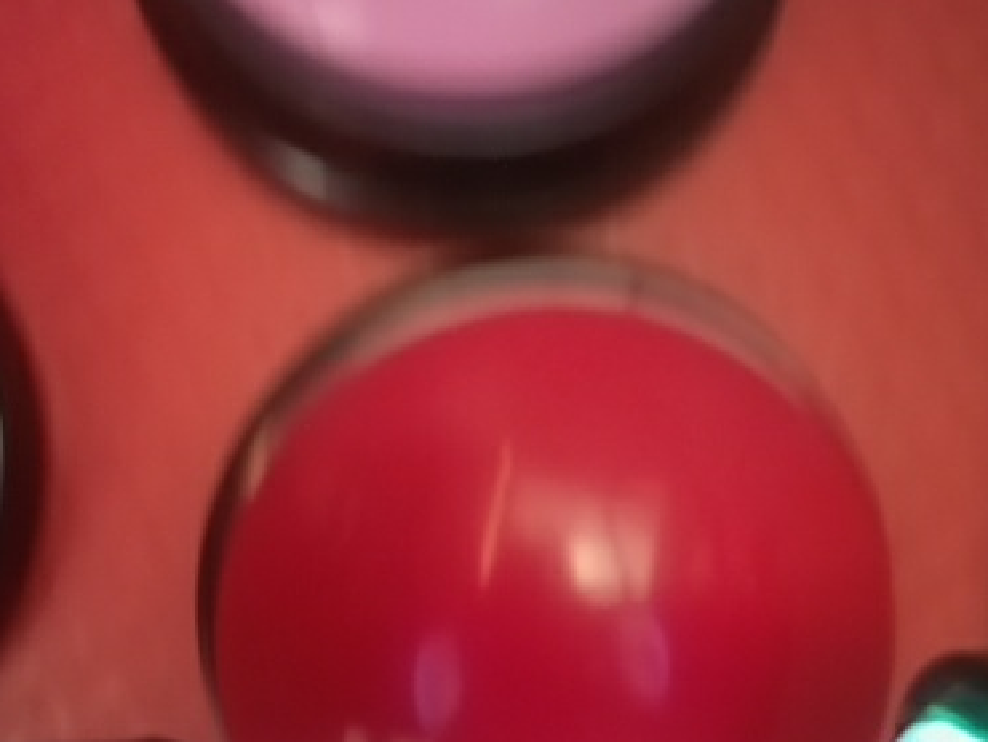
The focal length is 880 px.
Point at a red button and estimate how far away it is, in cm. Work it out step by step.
Location: (554, 572)
Edges: (212, 627), (890, 627)
Size in pixels = 890 - 212 = 678 px
True size ≈ 7.0 cm
Depth = focal length × true size / size in pixels = 880 × 7.0 / 678 = 9.1 cm
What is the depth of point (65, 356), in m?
0.12
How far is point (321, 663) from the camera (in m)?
0.08
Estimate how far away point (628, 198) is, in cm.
11.8
